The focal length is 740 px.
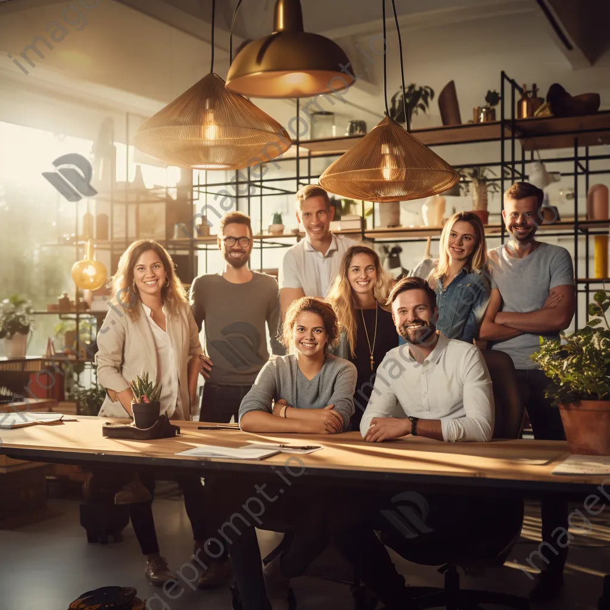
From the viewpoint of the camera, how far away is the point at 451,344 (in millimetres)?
2652

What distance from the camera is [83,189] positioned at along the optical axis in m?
6.81

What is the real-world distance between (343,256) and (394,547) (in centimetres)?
152

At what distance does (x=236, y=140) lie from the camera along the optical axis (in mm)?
2898

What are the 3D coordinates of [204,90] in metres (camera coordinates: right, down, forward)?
(-0.36, -0.77, 2.67)

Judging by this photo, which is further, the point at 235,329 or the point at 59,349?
the point at 59,349

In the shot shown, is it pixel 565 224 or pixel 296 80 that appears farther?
pixel 565 224

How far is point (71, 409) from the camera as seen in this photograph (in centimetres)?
566

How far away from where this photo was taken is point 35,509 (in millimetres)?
4645

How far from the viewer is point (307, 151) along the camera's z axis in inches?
279

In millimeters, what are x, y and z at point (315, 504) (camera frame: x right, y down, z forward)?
(34, 658, 2436)

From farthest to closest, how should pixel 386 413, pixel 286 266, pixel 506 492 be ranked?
pixel 286 266
pixel 386 413
pixel 506 492

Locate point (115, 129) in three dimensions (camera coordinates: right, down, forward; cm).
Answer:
(-178, -165, 693)

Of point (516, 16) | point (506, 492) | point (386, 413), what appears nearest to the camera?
point (506, 492)

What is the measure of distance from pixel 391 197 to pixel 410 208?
361 centimetres

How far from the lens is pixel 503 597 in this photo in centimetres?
274

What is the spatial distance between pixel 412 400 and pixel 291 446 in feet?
1.69

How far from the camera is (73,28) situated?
586 centimetres

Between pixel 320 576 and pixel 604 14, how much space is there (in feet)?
17.0

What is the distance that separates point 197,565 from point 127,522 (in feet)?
2.76

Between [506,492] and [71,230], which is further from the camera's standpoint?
[71,230]

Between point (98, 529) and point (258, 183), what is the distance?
4996 millimetres

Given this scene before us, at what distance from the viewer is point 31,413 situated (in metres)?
3.32
